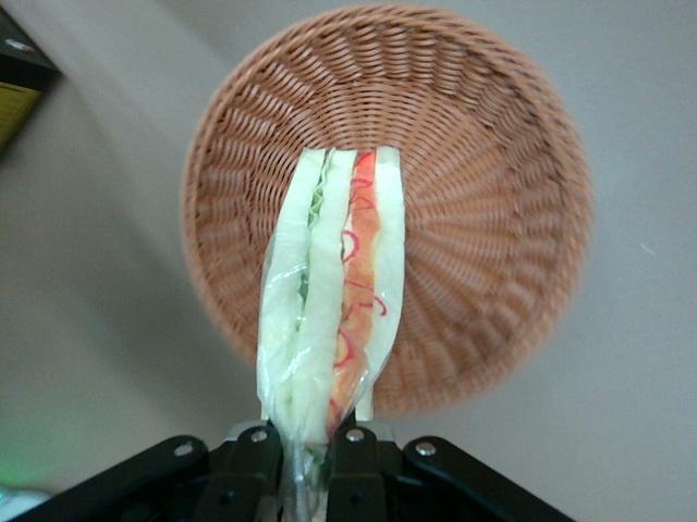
Looking at this photo, what's the depth of the point at (453, 59)? About 282mm.
Guess how far the point at (163, 426) is from the lens. About 436mm.
Of the basket bowl at (491, 218) and the point at (503, 58), which is a longer way from the camera? The basket bowl at (491, 218).
What's the z-distance of the sandwich from the camera? About 143mm.
